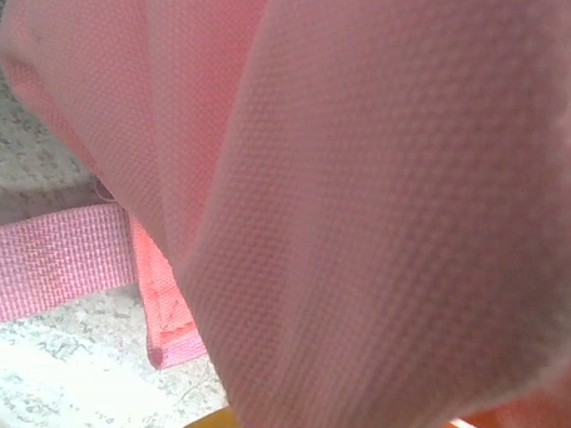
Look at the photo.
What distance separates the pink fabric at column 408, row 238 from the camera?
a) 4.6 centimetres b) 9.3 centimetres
a
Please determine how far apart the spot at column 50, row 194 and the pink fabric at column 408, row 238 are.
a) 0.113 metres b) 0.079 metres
a
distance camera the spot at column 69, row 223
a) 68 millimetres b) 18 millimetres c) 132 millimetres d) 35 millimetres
c
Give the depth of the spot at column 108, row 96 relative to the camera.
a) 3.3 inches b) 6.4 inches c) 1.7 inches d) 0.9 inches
a
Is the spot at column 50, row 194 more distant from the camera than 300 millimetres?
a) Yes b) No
b
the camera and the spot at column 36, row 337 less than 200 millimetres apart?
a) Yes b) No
a
